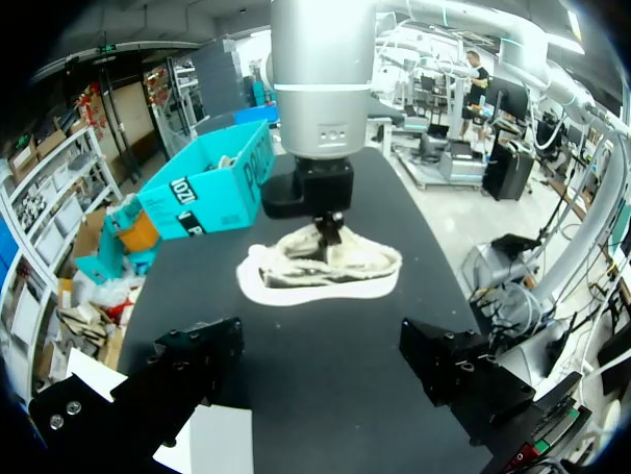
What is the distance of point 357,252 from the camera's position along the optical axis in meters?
0.341

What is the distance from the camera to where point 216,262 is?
0.433m

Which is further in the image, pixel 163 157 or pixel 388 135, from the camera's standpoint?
pixel 163 157

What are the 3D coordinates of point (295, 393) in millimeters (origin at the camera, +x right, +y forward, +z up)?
(-29, 242, -210)

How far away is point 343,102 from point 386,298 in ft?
0.944

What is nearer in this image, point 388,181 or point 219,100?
point 388,181

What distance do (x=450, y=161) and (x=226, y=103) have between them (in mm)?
1920

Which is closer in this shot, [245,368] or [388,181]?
[245,368]

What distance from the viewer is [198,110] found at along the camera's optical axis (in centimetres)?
278.1

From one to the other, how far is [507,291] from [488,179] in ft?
4.916

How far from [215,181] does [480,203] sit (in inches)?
82.20

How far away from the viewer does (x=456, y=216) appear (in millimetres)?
1506

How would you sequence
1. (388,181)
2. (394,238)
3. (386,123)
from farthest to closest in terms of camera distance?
(386,123), (388,181), (394,238)

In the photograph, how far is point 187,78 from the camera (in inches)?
92.79

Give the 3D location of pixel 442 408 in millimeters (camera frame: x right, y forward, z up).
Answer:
(170, 190, -229)

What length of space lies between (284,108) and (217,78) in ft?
5.332

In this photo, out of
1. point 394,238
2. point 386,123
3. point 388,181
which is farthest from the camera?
point 386,123

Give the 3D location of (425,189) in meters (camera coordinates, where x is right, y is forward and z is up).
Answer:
(0.989, 1.788, 0.441)

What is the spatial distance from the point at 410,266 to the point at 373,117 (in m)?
1.182

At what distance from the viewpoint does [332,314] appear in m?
0.327

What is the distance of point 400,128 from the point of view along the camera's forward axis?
108.63 inches

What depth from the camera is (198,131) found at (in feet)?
4.317

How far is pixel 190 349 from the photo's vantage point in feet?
0.206
